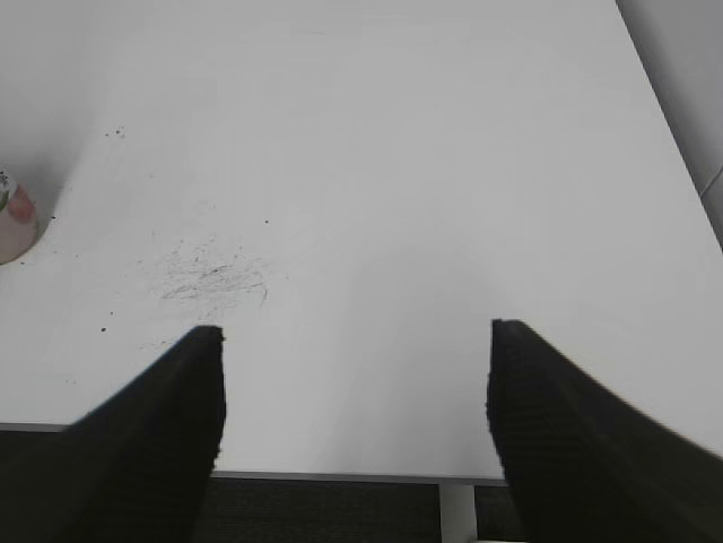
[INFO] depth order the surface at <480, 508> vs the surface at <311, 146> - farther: the surface at <480, 508>
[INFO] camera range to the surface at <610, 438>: 7.6 centimeters
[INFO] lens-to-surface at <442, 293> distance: 40.9 centimeters
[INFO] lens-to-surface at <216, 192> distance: 46.4 centimeters
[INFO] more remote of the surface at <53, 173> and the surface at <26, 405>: the surface at <53, 173>
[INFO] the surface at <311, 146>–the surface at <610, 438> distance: 44.4 centimeters
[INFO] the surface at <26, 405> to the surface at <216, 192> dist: 20.4 centimeters
